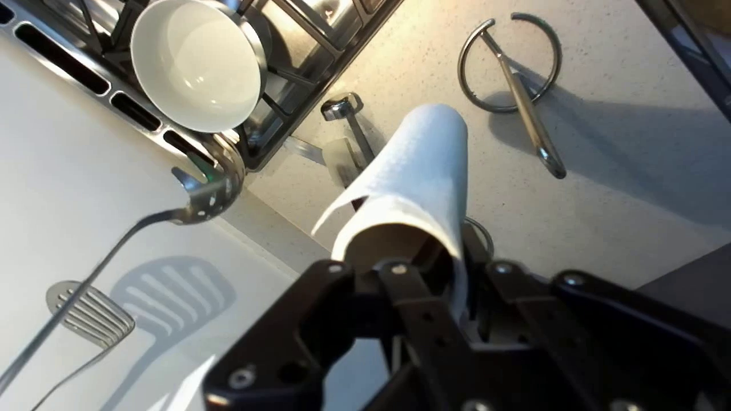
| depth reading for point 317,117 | 671 mm |
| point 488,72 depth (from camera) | 603 mm |
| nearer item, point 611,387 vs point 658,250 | Point 611,387 |
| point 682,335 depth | 97 mm |
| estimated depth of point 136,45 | 548 mm |
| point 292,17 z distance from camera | 555 mm |
